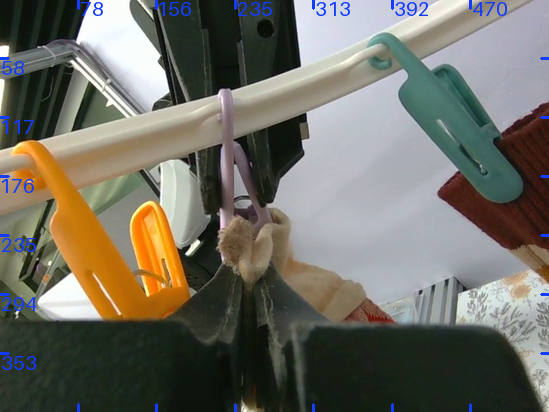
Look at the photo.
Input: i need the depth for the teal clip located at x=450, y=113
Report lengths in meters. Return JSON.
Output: {"result_m": 0.138}
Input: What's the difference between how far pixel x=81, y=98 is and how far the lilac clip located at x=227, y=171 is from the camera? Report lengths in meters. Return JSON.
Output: {"result_m": 2.970}
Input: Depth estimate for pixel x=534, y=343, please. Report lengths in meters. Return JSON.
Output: {"result_m": 0.503}
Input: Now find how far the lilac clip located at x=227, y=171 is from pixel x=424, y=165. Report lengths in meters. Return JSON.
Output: {"result_m": 0.589}
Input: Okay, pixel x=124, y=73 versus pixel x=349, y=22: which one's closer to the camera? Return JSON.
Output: {"result": "pixel x=349, y=22"}
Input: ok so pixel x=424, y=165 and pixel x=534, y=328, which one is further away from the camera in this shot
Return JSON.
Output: {"result": "pixel x=424, y=165"}
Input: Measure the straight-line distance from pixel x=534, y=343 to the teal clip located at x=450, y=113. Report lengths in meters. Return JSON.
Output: {"result_m": 0.507}
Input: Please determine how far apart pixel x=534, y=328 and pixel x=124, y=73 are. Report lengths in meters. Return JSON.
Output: {"result_m": 0.890}
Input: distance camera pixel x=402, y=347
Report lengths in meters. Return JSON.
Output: {"result_m": 0.033}
